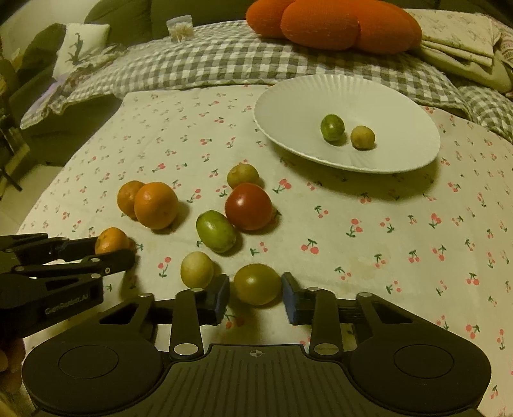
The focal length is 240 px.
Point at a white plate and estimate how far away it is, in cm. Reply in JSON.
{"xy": [291, 110], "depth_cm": 26.7}
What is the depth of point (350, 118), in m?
0.272
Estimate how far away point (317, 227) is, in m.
0.193
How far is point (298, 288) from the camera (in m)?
0.109
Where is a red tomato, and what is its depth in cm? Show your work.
Position in the image: (248, 207)
Edge pixels: (231, 192), (267, 224)
Apparent size = √((267 − 231)² + (224 − 192)²) = 48 px
Actual size ≈ 3.8 cm
Distance from the camera = focal length × actual size / apparent size = 240 × 3.8 / 48 = 19.0 cm
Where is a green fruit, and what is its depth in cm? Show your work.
Position in the image: (216, 232)
Edge pixels: (201, 214), (229, 249)
Apparent size = √((229 − 201)² + (249 − 214)²) = 45 px
Actual size ≈ 3.5 cm
Distance from the camera = focal length × actual size / apparent size = 240 × 3.5 / 45 = 18.7 cm
